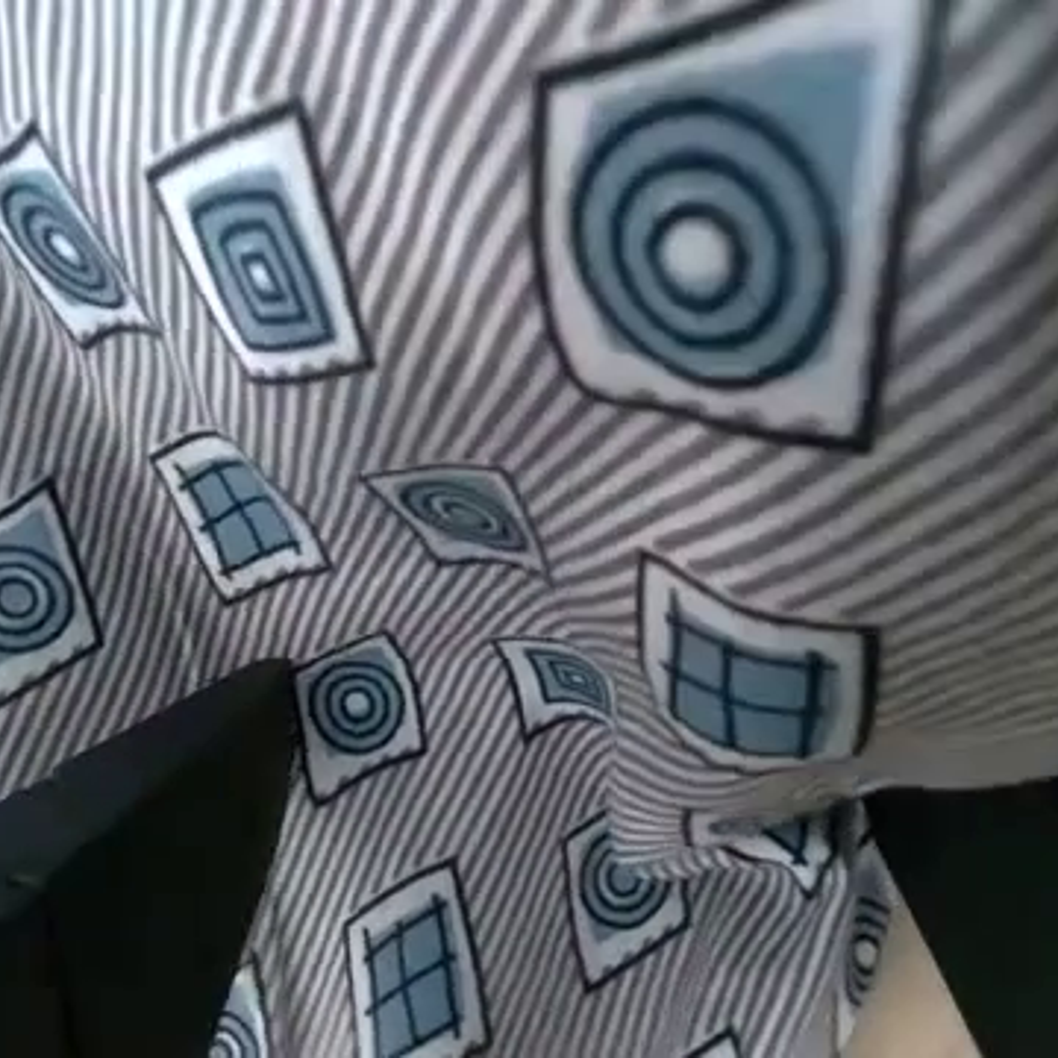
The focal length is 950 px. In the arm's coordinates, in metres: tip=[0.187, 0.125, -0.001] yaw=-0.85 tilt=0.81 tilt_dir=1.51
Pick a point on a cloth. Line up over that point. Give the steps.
Cloth: pixel (700, 562)
Going straight down, the gripper lands at: (572, 705)
Error right in the picture ≈ 0.034 m
Error up in the picture ≈ 0.009 m
Picture right, in the arm's axes = (cos(yaw), sin(yaw)) = (cos(-0.85), sin(-0.85)) = (0.660, -0.751)
Picture up, in the arm's axes = (-sin(yaw), cos(yaw)) = (0.751, 0.660)
Move = error right * picture right + error up * picture up = 0.034 * (0.660, -0.751) + 0.009 * (0.751, 0.660) = (0.029, -0.020) m
Goal = tip + move = (0.187, 0.125) + (0.029, -0.020) = (0.216, 0.105) m
Distance to move = sqrt(0.029^2 + (-0.020)^2) = 0.035 m
Already lined up (within 0.02 m)? 0.035 >= 0.02, so no
